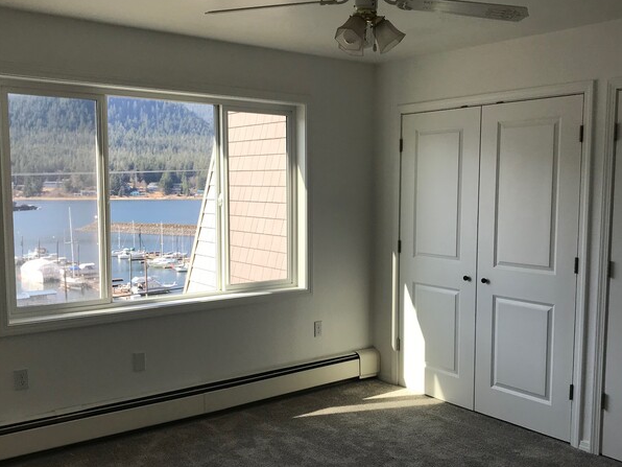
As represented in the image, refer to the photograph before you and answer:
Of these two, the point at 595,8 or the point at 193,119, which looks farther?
the point at 193,119

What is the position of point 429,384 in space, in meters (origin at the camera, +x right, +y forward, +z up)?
(0.87, 4.74, -1.12)

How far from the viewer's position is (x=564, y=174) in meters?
3.83

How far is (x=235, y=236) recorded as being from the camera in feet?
15.1

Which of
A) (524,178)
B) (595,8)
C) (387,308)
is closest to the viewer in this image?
(595,8)

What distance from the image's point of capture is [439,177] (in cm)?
458

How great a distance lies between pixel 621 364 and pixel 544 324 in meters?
0.52

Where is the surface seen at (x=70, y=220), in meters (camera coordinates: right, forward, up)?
(-1.42, 3.88, 0.07)

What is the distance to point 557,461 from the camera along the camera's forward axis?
358 centimetres

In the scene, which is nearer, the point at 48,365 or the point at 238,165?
the point at 48,365

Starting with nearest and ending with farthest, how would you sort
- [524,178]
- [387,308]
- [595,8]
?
[595,8]
[524,178]
[387,308]

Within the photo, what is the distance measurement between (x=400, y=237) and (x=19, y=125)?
269 cm

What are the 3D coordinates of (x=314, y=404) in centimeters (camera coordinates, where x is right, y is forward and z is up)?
(3, 451, -120)

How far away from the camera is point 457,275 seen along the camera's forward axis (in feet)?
14.7

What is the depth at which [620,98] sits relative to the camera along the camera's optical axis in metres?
3.54

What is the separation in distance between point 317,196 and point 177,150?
3.61 feet

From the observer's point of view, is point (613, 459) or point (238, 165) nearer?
point (613, 459)

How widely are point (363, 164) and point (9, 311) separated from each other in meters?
2.72

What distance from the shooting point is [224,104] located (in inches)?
176

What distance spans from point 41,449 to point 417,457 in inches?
83.4

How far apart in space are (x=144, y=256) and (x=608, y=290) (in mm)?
2821

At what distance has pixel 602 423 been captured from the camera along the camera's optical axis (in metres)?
3.66

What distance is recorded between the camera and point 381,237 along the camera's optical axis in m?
5.09
